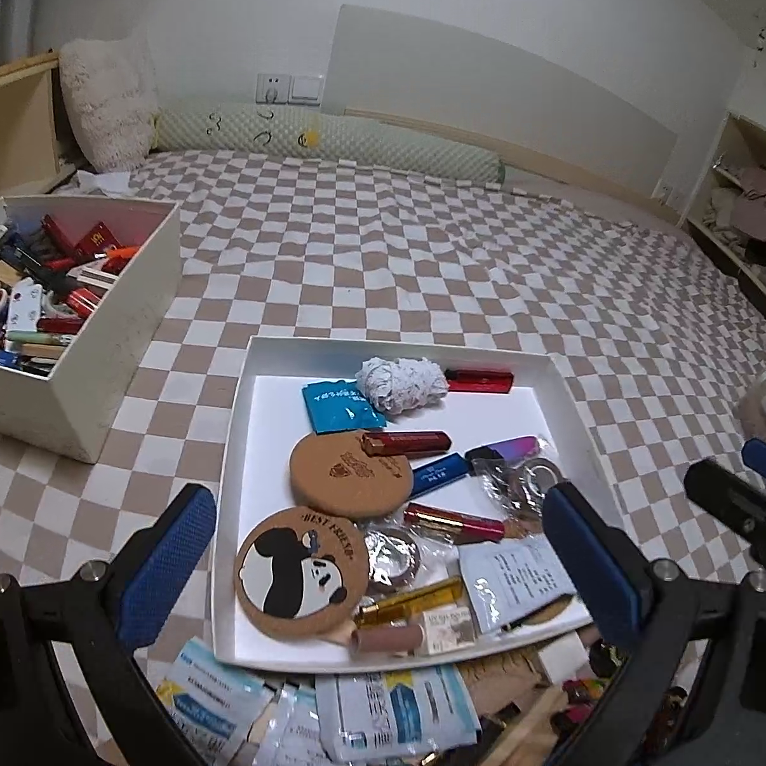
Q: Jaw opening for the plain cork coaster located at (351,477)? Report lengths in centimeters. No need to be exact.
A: Around 10 centimeters, I'd say.
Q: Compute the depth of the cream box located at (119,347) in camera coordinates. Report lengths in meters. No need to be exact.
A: 0.29 meters from the camera.
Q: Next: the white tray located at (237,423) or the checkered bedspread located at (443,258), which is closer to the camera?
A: The white tray sits closer.
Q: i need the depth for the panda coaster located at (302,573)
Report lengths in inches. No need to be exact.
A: 9 inches or so.
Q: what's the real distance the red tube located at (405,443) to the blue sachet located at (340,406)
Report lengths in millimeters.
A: It's about 69 millimeters.
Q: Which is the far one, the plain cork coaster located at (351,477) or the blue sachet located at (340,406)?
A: The more distant is the blue sachet.
